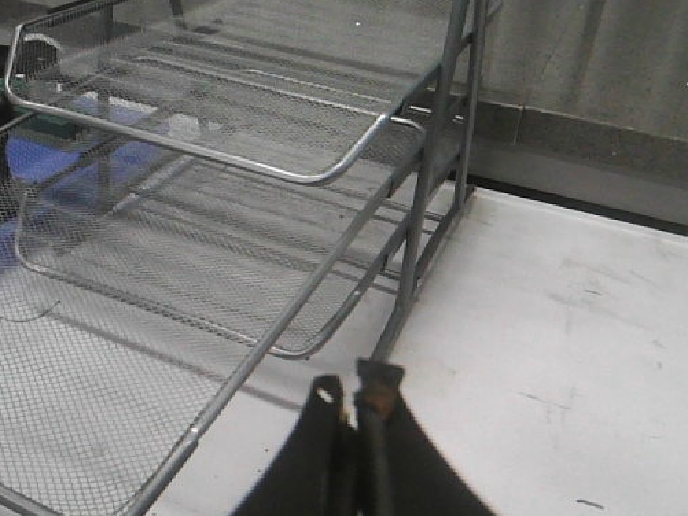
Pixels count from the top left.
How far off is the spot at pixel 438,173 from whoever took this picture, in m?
Depth: 0.523 meters.
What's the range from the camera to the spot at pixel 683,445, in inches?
The depth is 16.5 inches.
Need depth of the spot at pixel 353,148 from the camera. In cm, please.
The depth is 35.4 centimeters.
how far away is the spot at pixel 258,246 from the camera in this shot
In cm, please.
Estimated at 54.5 centimeters.
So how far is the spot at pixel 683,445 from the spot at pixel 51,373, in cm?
39.7 centimeters or so.
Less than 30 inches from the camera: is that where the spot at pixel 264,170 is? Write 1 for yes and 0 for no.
1
